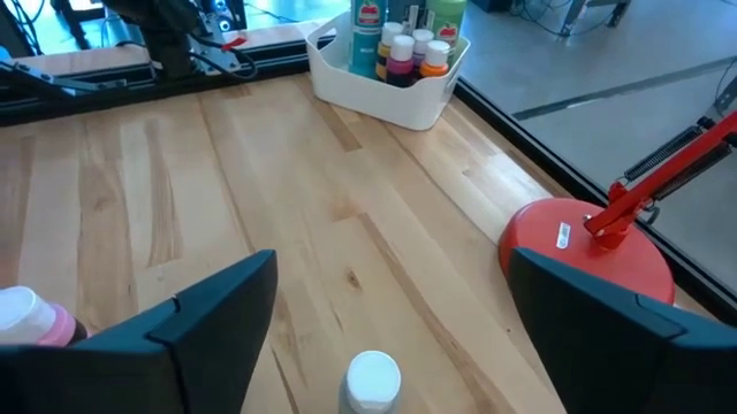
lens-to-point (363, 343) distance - 11.6 inches
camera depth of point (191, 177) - 16.2 inches
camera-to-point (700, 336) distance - 2.3 inches
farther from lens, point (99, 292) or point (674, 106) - Point (674, 106)
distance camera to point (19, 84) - 17.0 inches
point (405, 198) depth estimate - 16.0 inches
